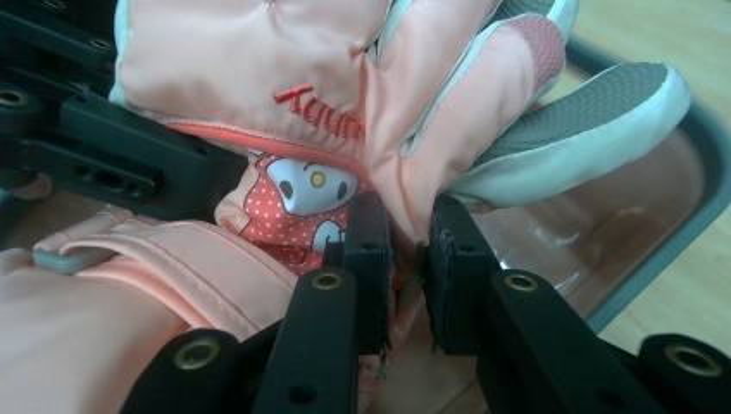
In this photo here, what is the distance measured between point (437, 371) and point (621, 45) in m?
0.272

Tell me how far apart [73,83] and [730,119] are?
13.38 inches

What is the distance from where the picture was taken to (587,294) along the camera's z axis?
19.5 cm

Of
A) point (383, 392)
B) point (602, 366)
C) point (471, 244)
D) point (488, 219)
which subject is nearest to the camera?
point (602, 366)

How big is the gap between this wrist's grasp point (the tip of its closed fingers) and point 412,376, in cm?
11.0

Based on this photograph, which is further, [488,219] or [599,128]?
[488,219]

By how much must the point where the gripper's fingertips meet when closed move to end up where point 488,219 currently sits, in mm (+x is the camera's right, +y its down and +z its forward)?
(64, 1, 108)

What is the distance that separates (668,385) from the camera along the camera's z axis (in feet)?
0.160

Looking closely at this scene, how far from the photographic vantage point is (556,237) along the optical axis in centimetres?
21.1

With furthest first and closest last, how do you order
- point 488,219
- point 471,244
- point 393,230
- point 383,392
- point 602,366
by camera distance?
point 488,219, point 383,392, point 393,230, point 471,244, point 602,366

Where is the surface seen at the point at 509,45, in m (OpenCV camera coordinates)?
(0.033, -0.037, 0.086)

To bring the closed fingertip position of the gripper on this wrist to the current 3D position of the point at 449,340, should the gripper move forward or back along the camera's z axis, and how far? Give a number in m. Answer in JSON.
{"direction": "back", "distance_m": 0.033}

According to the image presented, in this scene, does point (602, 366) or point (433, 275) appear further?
point (433, 275)

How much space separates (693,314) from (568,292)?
0.058 m

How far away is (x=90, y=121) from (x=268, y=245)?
55mm

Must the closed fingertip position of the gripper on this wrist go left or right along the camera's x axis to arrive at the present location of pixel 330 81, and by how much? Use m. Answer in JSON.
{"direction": "left", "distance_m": 0.018}

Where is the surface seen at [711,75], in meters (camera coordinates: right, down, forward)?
(0.235, -0.089, 0.253)

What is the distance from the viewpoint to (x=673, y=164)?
15.0 cm

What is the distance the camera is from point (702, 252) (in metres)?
0.199

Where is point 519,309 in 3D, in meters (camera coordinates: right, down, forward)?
(0.025, 0.017, 0.061)

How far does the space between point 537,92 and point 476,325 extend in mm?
57

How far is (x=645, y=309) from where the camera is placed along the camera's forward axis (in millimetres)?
190

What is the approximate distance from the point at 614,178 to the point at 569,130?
0.414 ft

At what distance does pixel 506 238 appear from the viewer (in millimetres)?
214

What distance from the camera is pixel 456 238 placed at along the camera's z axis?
7.8 centimetres

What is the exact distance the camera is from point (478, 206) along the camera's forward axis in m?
0.102

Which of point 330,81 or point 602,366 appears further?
point 330,81
